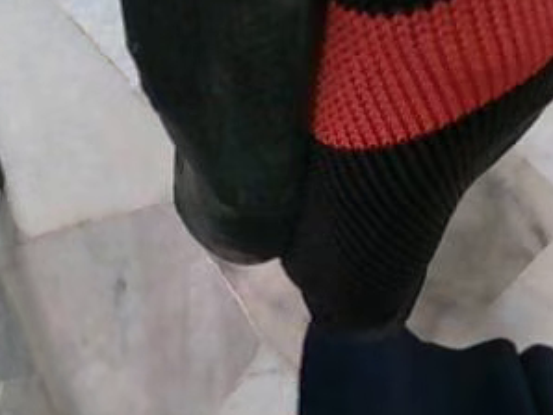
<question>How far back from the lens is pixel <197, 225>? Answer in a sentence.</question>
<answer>The depth of pixel <197, 225> is 8.2 cm.</answer>
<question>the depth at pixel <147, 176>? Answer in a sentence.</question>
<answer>From the viewpoint of this photo, pixel <147, 176> is 75.6 cm away.</answer>
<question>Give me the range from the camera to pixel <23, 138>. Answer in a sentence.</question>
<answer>From where the picture was taken, pixel <23, 138> is about 75.3 cm away.</answer>
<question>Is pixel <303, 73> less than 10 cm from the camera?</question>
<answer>yes</answer>
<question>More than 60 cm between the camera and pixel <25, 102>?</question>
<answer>yes</answer>
